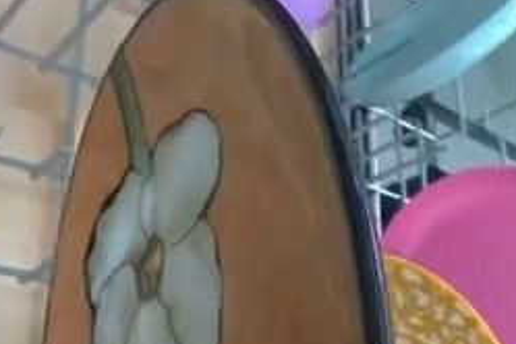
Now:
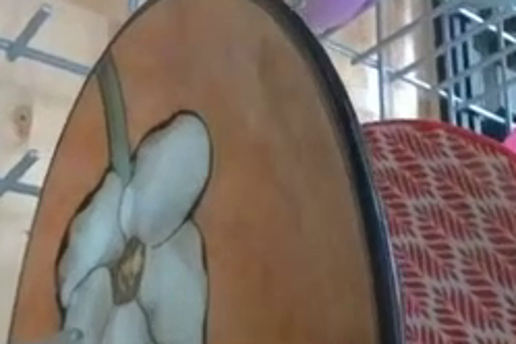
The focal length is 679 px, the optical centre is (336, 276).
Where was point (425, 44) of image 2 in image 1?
hidden
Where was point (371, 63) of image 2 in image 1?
hidden
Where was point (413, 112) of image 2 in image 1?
hidden
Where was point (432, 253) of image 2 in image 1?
hidden
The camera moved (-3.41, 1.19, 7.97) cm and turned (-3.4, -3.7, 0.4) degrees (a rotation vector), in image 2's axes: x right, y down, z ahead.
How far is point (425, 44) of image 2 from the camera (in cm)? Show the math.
In image 1: hidden, so can't triangulate
Estimated depth ≈ 48.6 cm
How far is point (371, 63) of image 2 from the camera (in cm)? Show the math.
In image 1: hidden, so can't triangulate
Estimated depth ≈ 43.2 cm
